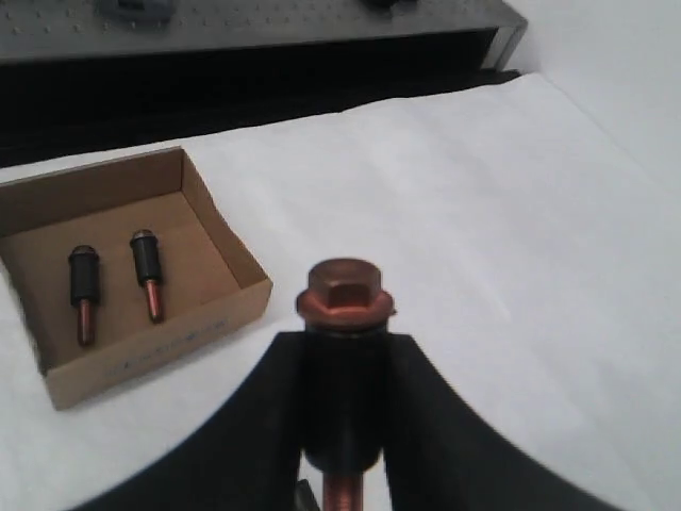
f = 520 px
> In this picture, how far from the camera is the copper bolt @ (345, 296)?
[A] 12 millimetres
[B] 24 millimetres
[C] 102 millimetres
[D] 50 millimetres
C
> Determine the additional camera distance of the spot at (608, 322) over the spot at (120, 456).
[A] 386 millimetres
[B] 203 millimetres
B
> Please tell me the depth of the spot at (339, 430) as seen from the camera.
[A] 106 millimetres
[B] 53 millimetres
A
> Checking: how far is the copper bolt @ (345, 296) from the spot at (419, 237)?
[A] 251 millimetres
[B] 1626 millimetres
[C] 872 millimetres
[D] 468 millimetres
D
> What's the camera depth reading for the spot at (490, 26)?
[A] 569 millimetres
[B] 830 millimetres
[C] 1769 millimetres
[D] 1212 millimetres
B
